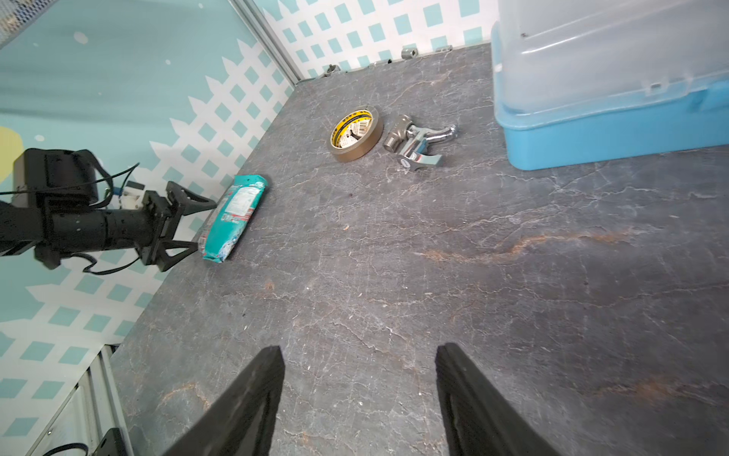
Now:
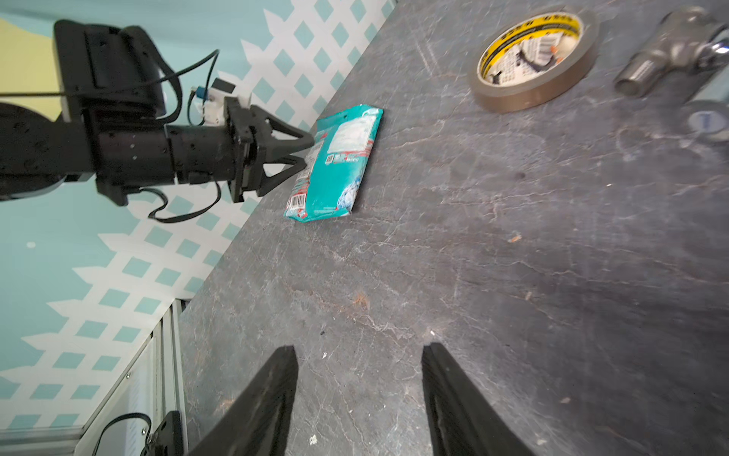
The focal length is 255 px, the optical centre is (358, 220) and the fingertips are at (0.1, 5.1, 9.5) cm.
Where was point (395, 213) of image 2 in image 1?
[289, 228]
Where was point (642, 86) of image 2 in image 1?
[391, 148]
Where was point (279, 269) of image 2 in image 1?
[210, 286]
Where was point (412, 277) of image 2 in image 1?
[298, 262]
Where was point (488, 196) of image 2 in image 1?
[336, 208]
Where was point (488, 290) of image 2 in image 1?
[333, 257]
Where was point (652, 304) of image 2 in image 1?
[390, 243]
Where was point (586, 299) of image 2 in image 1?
[370, 247]
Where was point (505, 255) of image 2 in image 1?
[342, 237]
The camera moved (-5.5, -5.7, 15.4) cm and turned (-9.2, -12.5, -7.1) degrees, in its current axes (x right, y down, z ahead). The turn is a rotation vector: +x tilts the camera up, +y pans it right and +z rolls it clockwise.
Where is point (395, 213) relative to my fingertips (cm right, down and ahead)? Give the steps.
In image 1: (289, 228)
Lens distortion: small
Corrected for the turn = (289, 228) rotated by (9.2, 12.5, 7.1) degrees = (348, 182)
Parallax in x = 348 − 395 = -47 px
Pixels from centre = 348 − 358 = -10 px
Depth = (focal length × move right − pixels from centre × move ahead) ÷ parallax = (255 × (-5.5) − (-10) × 15.4) ÷ (-47) = (-1402.5 − (-154)) ÷ (-47) = -1248.5 ÷ (-47) = 26.6 cm
Right of the camera = (x − centre x) × depth ÷ focal length = (395 − 358) × 26.6 ÷ 255 = 3.9 cm
Down from the camera = (y − centre y) × depth ÷ focal length = (213 − 220) × 26.6 ÷ 255 = -0.7 cm
Offset = (right, down, depth) − fingertips = (3.9, -0.7, 26.6) − (0.1, 5.1, 9.5) = (3.8, -5.8, 17.1) cm
Between the fingers? no
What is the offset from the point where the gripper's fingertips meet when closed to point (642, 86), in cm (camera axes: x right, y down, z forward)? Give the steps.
In image 1: (391, 148)
Lens distortion: small
Corrected for the turn = (391, 148) rotated by (9.2, 12.5, 7.1) degrees = (467, 104)
Parallax in x = 467 − 642 = -175 px
Pixels from centre = 467 − 358 = 109 px
Depth = (focal length × move right − pixels from centre × move ahead) ÷ parallax = (255 × (-5.5) − 109 × 15.4) ÷ (-175) = (-1402.5 − 1678.6) ÷ (-175) = -3081.1 ÷ (-175) = 17.6 cm
Right of the camera ≈ 19.7 cm
Down from the camera ≈ -8.7 cm
Offset = (right, down, depth) − fingertips = (19.7, -8.7, 17.6) − (0.1, 5.1, 9.5) = (19.6, -13.8, 8.1) cm
Between the fingers? no
